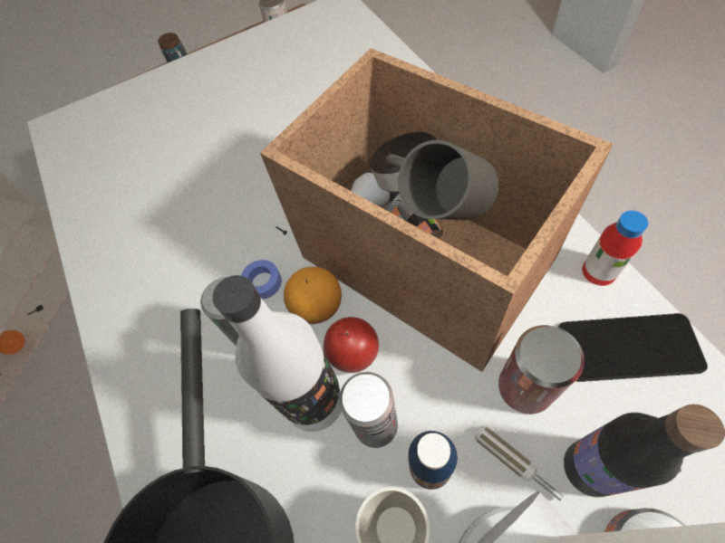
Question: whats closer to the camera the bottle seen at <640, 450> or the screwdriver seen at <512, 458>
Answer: Looks like the bottle.

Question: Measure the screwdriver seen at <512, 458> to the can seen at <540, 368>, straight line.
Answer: Around 12.4 centimeters.

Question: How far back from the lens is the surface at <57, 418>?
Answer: That's 149.4 centimeters.

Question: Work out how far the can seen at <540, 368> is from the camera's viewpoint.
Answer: It's 46.1 centimeters away.

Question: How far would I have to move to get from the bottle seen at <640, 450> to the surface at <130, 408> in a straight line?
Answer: It comes to 57.3 centimeters.

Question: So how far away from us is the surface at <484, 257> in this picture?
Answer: 66.4 centimeters.

